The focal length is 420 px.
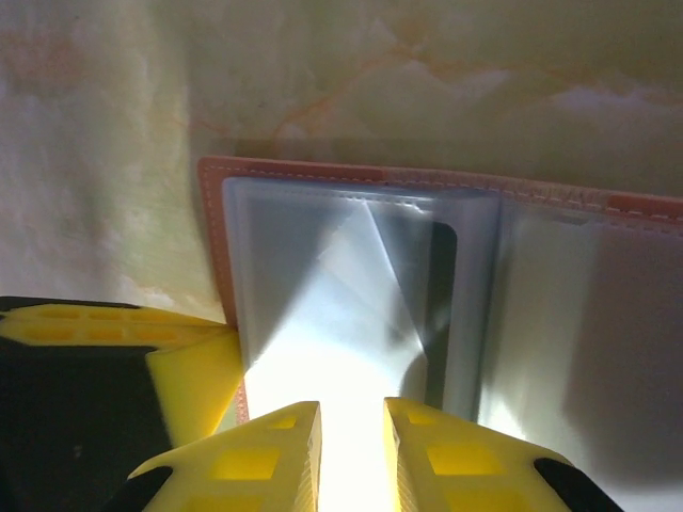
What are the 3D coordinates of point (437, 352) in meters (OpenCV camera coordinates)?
(0.021, 0.022, 0.094)

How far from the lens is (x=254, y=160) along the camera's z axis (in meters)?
0.114

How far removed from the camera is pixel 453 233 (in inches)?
3.30

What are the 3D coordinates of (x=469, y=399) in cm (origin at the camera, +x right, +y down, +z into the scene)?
(2.9, 3.3, 9.6)

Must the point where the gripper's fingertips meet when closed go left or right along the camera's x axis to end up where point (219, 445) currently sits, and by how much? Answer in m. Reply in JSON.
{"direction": "left", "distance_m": 0.023}

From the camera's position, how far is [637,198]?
0.071 meters

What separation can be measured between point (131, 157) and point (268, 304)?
7.7 centimetres

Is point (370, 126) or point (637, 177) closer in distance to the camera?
point (637, 177)

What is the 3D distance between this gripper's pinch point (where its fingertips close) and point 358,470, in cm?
3.7

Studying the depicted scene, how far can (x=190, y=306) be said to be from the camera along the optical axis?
0.498 ft

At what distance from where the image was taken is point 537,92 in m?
0.075

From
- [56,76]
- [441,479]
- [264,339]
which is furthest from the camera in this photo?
[56,76]

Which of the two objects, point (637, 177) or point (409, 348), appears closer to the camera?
point (637, 177)

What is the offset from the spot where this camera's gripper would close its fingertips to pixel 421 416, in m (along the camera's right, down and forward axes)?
(0.013, -0.006, -0.013)

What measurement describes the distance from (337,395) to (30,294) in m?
0.212

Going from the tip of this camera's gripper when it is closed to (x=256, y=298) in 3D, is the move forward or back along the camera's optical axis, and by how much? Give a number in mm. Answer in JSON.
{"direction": "forward", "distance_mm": 25}

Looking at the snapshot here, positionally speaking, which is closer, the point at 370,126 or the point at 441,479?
the point at 441,479

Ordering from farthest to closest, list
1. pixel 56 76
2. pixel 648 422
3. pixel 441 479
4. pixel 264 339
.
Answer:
pixel 56 76 → pixel 264 339 → pixel 648 422 → pixel 441 479

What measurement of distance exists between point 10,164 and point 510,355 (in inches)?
9.15

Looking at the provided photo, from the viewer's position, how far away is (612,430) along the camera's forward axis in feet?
0.274

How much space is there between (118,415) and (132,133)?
92mm

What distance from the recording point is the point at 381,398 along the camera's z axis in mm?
107

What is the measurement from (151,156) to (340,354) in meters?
0.092

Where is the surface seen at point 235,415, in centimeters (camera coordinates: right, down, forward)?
(-4.0, 5.9, 15.3)

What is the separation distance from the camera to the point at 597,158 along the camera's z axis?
7.3 cm

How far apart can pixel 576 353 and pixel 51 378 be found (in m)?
0.109

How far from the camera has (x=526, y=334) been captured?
8.7 centimetres
